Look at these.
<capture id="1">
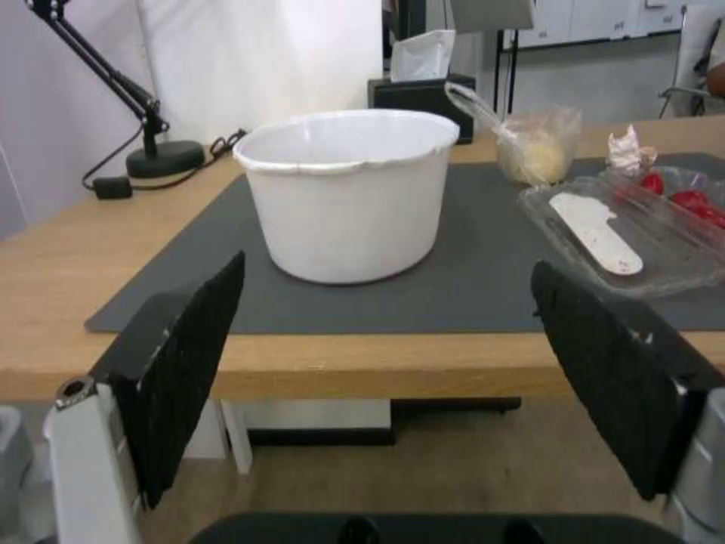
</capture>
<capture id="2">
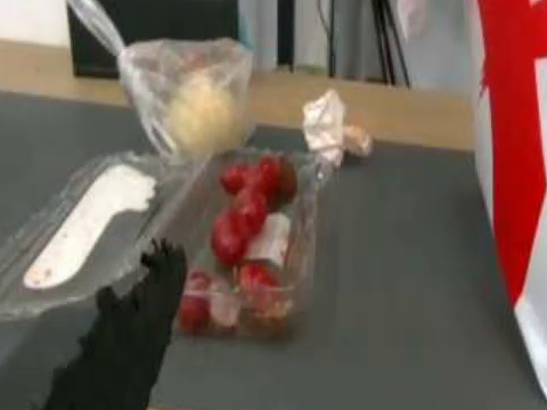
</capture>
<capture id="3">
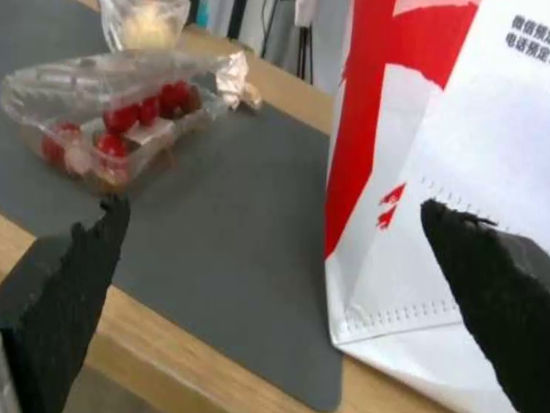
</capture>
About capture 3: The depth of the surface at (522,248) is 0.096 m.
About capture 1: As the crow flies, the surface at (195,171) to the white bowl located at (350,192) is 0.512 m.
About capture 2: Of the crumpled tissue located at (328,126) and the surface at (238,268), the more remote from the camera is the crumpled tissue located at (328,126).
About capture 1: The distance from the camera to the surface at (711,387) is 0.071 m.
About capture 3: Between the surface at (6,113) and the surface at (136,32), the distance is 0.205 m.
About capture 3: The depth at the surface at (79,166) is 0.250 m.
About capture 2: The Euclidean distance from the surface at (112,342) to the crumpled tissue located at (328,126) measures 0.459 m.
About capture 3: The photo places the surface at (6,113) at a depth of 0.272 m.
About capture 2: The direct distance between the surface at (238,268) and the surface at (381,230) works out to 0.127 m.
